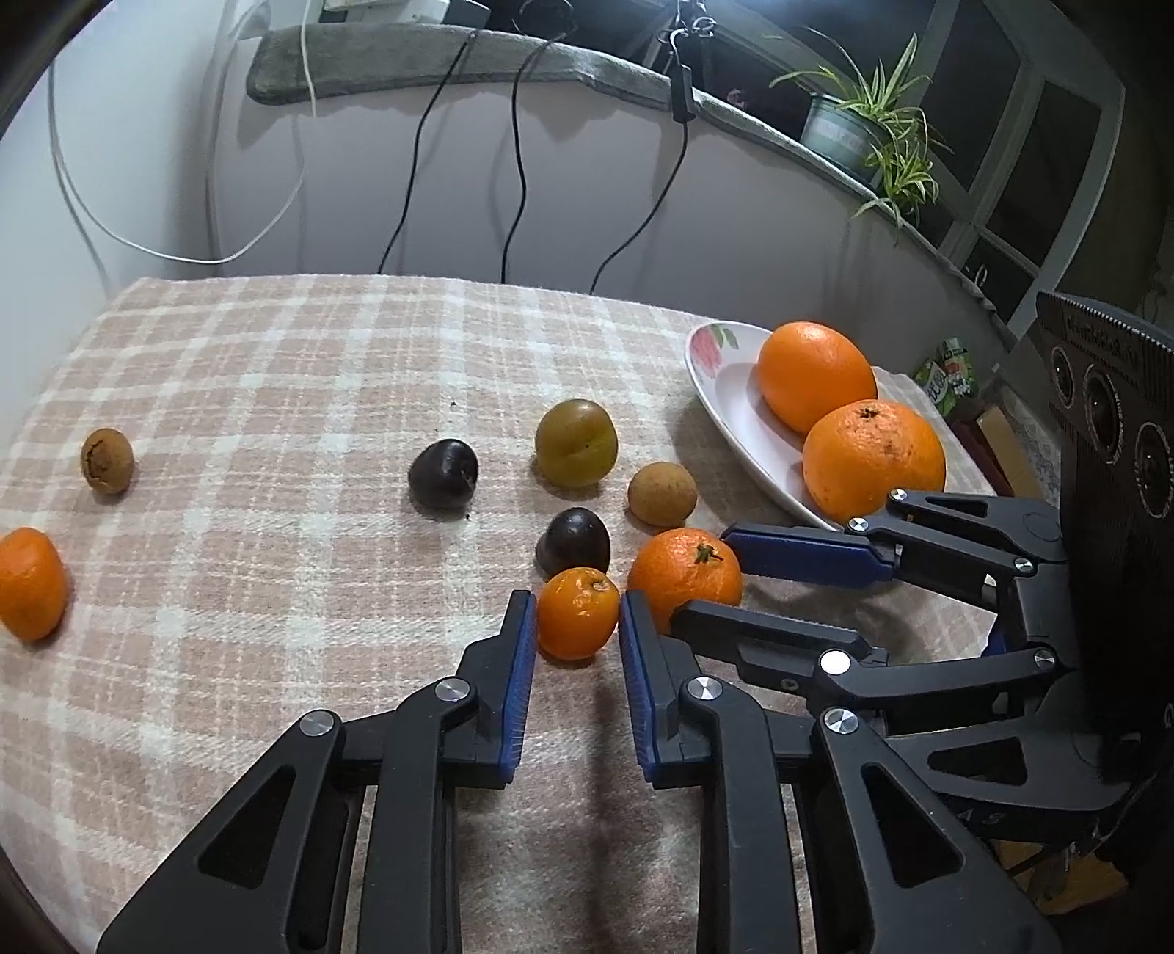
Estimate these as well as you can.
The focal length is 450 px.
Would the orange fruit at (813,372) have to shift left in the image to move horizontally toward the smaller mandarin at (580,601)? yes
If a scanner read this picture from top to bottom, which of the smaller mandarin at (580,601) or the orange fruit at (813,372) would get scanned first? the orange fruit
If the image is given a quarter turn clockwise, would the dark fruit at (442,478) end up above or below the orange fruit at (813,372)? above
